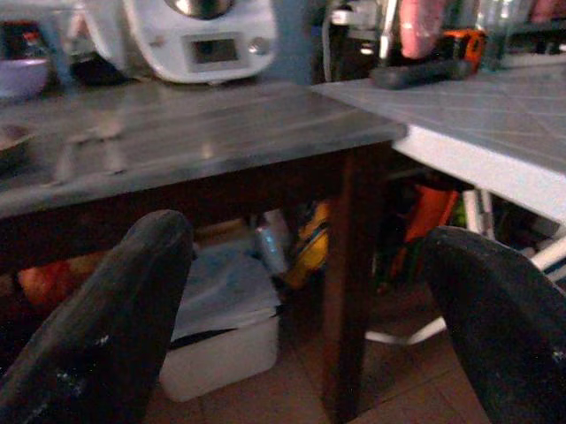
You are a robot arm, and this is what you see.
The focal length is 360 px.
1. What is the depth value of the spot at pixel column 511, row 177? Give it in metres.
0.339m
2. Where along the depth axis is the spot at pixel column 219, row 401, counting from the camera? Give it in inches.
35.6in
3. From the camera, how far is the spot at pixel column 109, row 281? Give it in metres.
0.066m
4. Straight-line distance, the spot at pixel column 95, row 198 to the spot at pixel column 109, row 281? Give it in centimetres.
32.3cm
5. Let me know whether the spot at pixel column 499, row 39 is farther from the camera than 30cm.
yes
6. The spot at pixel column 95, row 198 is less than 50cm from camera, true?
yes
